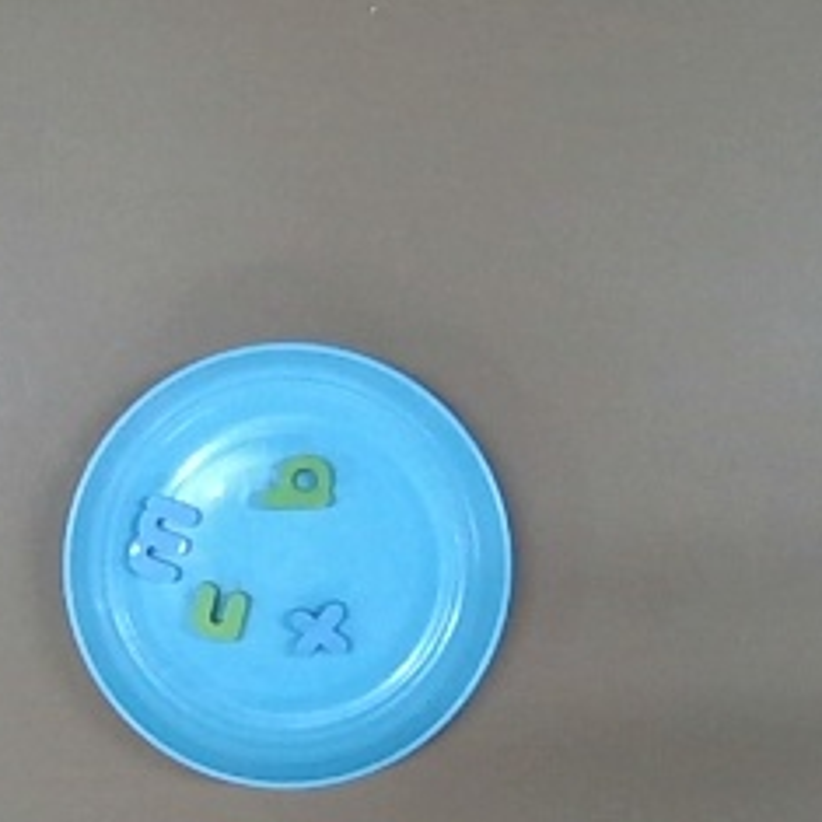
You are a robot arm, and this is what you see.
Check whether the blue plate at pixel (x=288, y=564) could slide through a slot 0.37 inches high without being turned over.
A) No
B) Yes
A

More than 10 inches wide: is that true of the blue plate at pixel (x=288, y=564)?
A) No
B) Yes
A

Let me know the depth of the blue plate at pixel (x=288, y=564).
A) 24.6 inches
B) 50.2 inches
A

